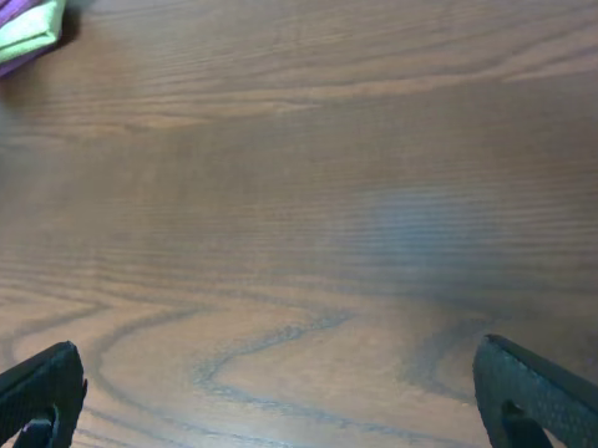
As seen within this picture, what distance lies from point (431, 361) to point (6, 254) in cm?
38.4

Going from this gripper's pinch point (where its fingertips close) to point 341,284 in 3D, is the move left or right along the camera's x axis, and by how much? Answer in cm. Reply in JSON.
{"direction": "right", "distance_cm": 3.5}

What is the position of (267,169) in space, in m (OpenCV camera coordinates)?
(-0.027, -0.045, 0.331)

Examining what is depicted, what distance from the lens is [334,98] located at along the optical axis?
0.346 meters

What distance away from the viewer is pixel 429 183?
0.948ft

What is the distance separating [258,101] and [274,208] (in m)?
0.117

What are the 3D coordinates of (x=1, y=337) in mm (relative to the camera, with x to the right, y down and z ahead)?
(-254, 98, 326)

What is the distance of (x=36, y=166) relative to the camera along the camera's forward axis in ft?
1.365

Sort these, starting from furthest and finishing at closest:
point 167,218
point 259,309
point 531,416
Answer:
point 167,218
point 259,309
point 531,416

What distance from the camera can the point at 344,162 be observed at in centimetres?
31.5

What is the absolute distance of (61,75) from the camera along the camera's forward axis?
0.483 m

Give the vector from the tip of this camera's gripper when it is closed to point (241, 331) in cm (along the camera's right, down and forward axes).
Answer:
(-3.3, 3.9, 18.0)

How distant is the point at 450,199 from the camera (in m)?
0.280

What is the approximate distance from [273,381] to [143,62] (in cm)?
37.7

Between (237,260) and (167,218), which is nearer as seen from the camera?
(237,260)

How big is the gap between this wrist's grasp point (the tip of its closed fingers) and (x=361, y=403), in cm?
16.4

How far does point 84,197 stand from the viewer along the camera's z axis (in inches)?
14.76

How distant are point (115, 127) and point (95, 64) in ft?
0.421

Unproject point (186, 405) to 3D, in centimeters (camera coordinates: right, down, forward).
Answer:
(-7.5, 12.0, 26.1)

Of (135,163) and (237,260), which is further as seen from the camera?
(135,163)

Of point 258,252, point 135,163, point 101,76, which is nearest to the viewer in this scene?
point 258,252

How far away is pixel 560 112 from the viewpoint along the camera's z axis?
0.288m

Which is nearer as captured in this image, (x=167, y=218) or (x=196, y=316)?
(x=196, y=316)

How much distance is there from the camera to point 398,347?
246mm

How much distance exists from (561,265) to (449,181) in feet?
0.274

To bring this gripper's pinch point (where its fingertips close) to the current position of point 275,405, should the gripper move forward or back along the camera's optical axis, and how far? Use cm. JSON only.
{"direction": "forward", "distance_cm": 15.3}

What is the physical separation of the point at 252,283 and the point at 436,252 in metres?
0.126
